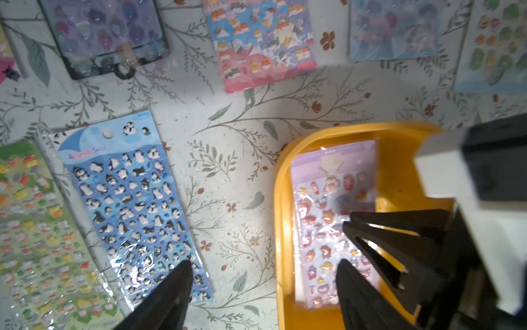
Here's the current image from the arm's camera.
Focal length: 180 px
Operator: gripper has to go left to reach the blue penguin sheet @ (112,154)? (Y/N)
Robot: Y
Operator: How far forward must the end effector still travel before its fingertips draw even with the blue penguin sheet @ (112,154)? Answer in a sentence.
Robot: Projected onto the approach axis, the distance from the fingertips to the blue penguin sheet @ (112,154) comes to 4.3 in.
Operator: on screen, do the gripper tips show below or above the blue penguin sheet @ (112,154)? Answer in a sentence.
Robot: The gripper tips appear below the blue penguin sheet @ (112,154) in the 2D image.
